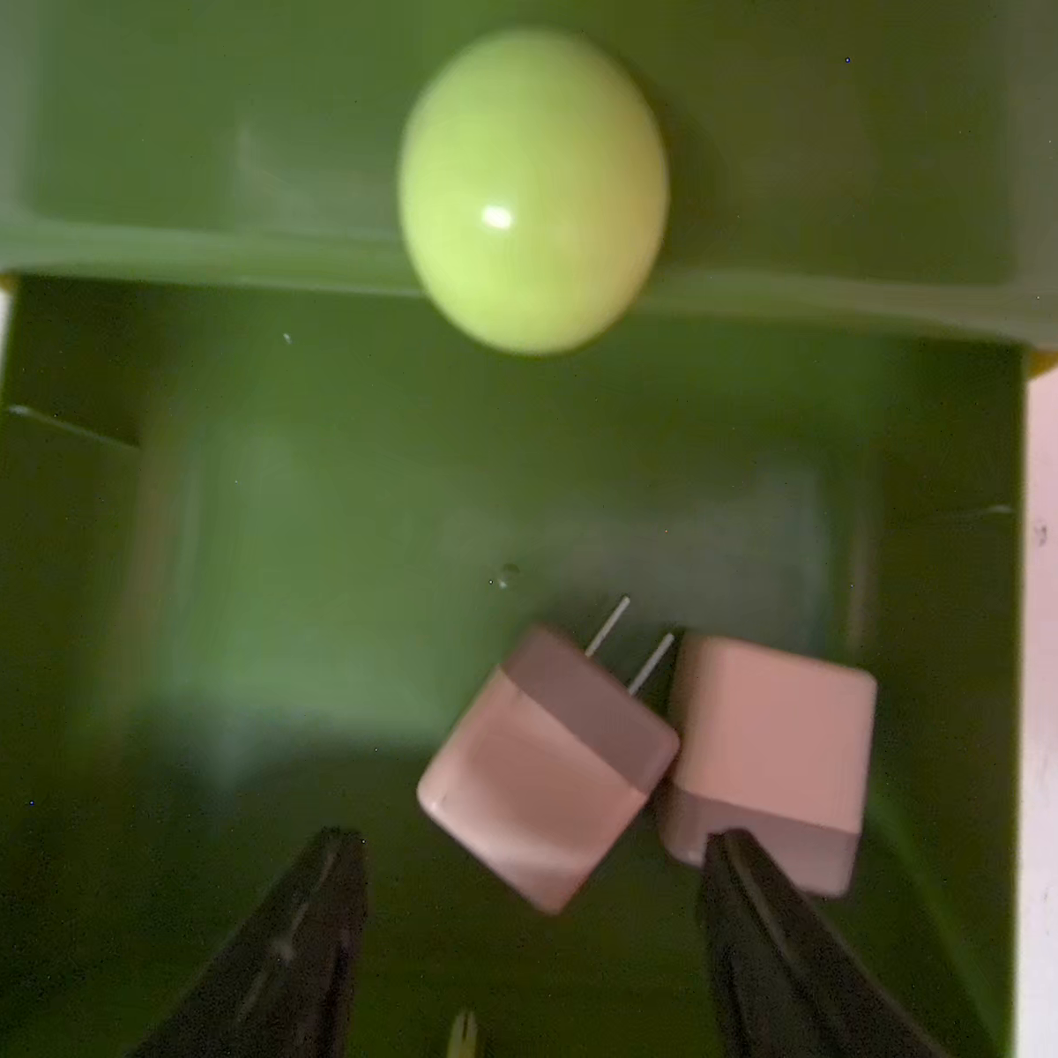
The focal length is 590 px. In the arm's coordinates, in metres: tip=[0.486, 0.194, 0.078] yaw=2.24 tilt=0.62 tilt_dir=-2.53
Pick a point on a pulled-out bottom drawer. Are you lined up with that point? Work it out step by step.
Pulled-out bottom drawer: pixel (274, 547)
Going straight down, the gripper lands at: (549, 811)
Error right in the image ~ -0.071 m
Error up in the image ~ 0.054 m
Image right, in the arm's axes = (cos(yaw), sin(yaw)) = (cos(2.24), sin(2.24)) = (-0.620, 0.784)
Image up, in the arm's axes = (-sin(yaw), cos(yaw)) = (-0.784, -0.620)
Move = error right * image right + error up * image up = -0.071 * (-0.620, 0.784) + 0.054 * (-0.784, -0.620) = (0.002, -0.089) m
New position = tip + move = (0.486, 0.194) + (0.002, -0.089) = (0.488, 0.105) m
Length of the move = sqrt(0.002**2 + (-0.089)**2) = 0.089 m
Lined up (within 0.02 m)? 0.089 >= 0.02, so no
